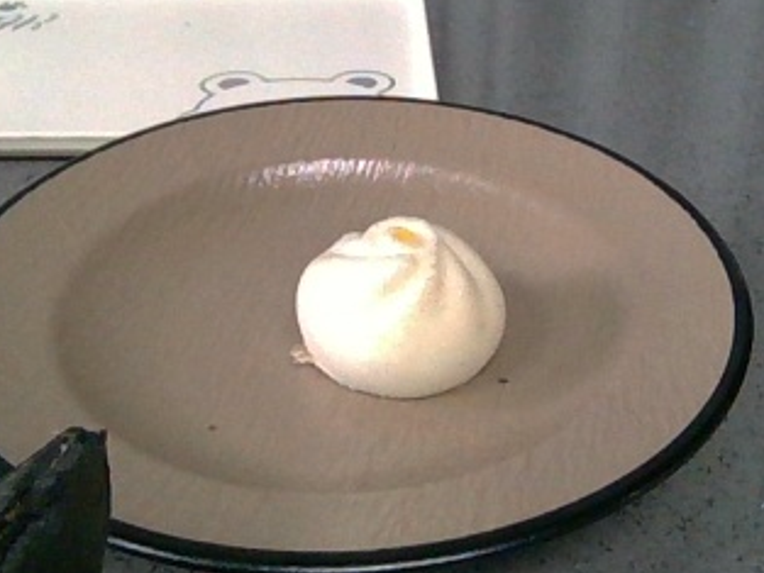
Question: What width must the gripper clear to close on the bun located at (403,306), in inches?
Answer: About 2.3 in across.

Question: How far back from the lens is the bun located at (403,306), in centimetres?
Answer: That's 25.1 cm.

